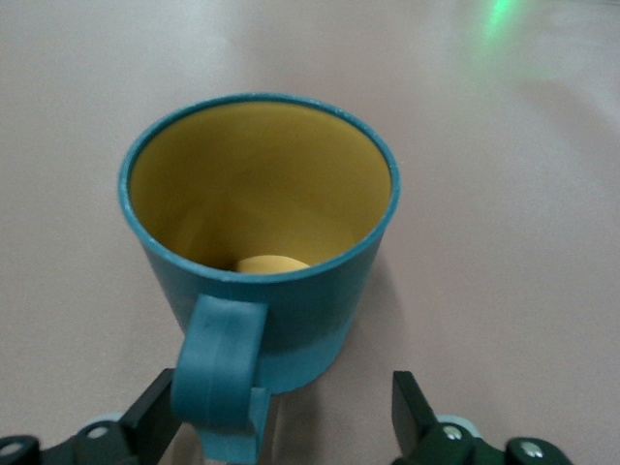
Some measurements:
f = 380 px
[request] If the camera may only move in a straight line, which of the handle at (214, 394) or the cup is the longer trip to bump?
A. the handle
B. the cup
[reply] B
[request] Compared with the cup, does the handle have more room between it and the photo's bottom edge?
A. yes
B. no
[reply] B
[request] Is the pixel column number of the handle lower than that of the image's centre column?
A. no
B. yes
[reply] B
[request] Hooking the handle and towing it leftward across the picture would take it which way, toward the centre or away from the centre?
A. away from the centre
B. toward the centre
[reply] A
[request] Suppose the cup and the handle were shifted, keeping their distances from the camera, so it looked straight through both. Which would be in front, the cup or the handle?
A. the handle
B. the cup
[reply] A
